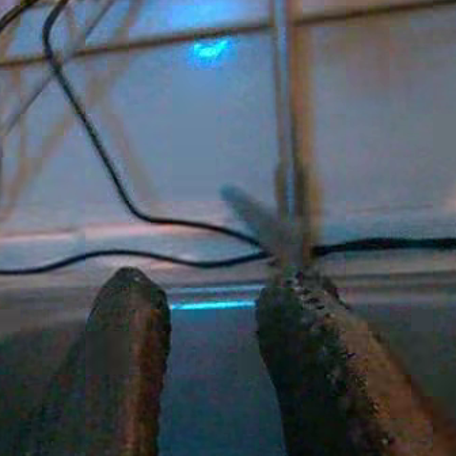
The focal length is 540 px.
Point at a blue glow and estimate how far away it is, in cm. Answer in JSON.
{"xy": [206, 49], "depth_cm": 44.4}
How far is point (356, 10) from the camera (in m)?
0.401
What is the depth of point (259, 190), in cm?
46.7
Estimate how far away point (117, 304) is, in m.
0.087
